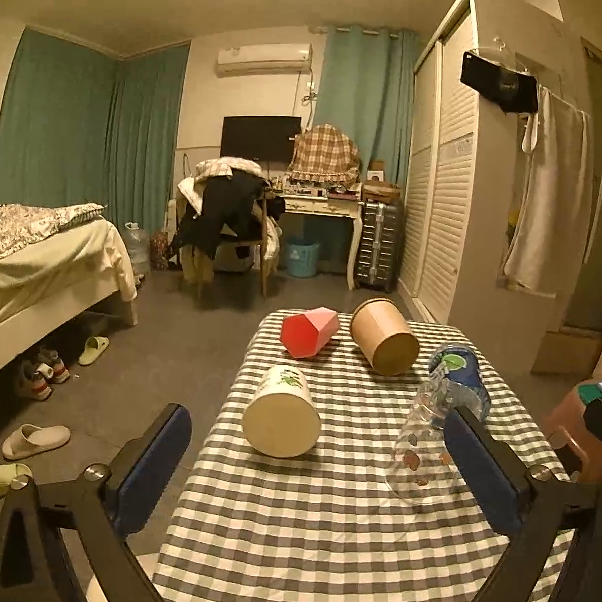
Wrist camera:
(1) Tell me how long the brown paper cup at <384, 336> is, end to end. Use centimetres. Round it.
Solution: approximately 12 centimetres
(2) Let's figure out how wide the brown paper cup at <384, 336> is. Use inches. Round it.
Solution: approximately 3 inches
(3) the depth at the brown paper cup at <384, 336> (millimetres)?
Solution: approximately 402 millimetres
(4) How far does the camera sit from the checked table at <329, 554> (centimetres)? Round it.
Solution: approximately 18 centimetres
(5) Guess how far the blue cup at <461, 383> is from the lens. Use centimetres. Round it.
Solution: approximately 30 centimetres
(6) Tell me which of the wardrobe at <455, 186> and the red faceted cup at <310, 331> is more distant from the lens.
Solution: the wardrobe
